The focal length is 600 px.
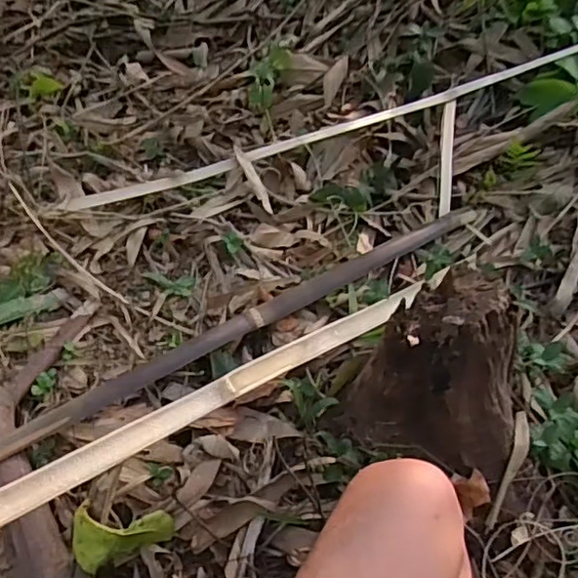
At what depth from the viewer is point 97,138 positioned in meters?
1.209

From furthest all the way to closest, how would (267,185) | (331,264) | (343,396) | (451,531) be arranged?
(267,185) → (331,264) → (343,396) → (451,531)

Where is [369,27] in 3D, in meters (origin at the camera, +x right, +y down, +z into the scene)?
(0.178, -0.584, 1.445)

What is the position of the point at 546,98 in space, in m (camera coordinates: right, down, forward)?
(0.493, -0.362, 1.237)

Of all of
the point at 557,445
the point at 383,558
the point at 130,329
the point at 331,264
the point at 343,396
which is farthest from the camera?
the point at 331,264

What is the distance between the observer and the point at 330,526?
0.534 meters

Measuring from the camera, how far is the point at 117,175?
3.742 ft

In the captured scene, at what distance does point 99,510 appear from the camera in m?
0.602

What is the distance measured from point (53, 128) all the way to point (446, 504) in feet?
3.433

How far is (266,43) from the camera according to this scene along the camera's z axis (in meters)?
1.439

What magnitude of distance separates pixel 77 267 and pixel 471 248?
2.143 ft

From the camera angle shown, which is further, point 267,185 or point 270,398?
point 267,185

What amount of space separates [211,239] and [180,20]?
0.724 m

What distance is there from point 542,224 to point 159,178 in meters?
0.677

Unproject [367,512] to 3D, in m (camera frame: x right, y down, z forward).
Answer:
(0.070, 0.198, 0.521)

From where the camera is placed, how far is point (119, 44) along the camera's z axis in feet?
4.747

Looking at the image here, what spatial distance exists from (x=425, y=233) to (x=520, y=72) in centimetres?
46.8

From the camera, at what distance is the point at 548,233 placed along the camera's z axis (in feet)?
3.498

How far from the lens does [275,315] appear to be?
2.956 ft

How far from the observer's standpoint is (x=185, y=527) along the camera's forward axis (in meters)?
0.712

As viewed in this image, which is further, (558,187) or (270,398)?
(558,187)

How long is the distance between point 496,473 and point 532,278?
1.469 feet

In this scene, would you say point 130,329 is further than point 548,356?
Yes
